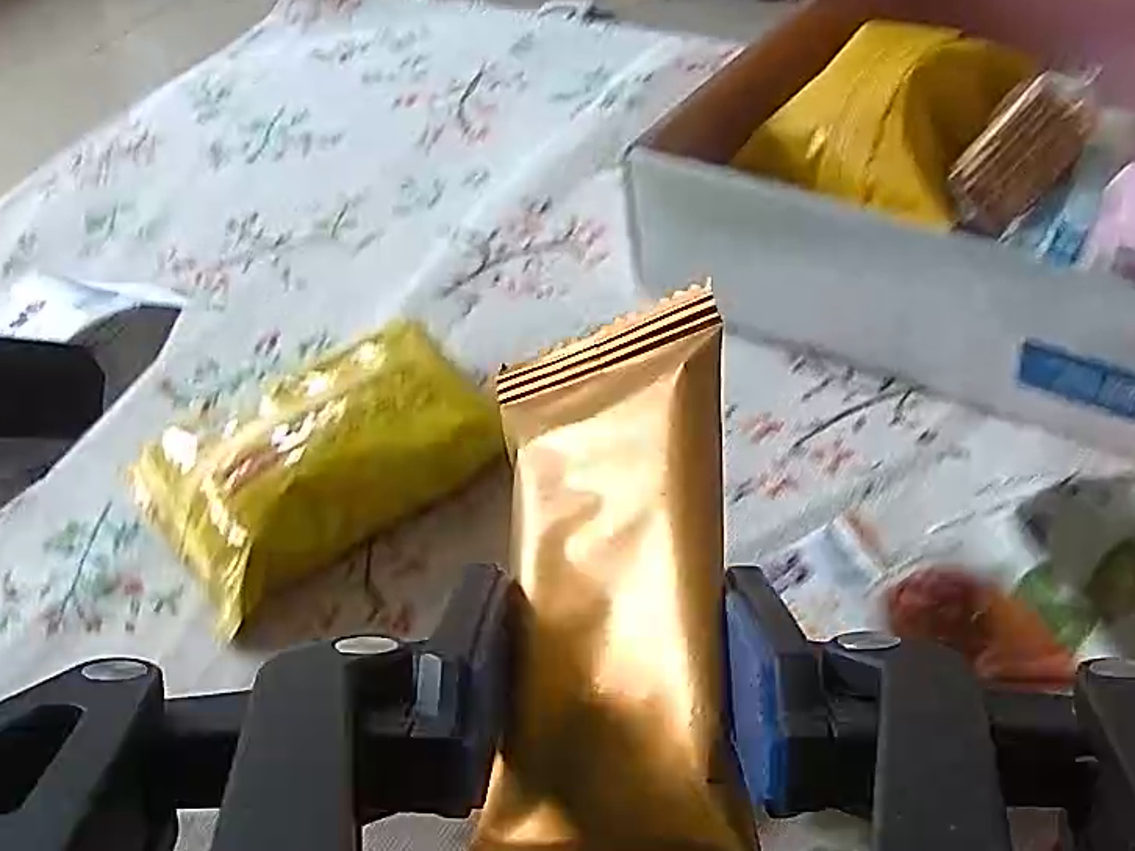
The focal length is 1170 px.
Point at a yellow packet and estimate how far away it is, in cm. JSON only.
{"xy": [382, 427], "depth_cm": 26.4}
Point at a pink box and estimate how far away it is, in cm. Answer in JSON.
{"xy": [1121, 365], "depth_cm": 24.1}
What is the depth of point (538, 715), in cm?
11.9
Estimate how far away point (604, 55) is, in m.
0.448
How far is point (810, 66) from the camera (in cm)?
36.5
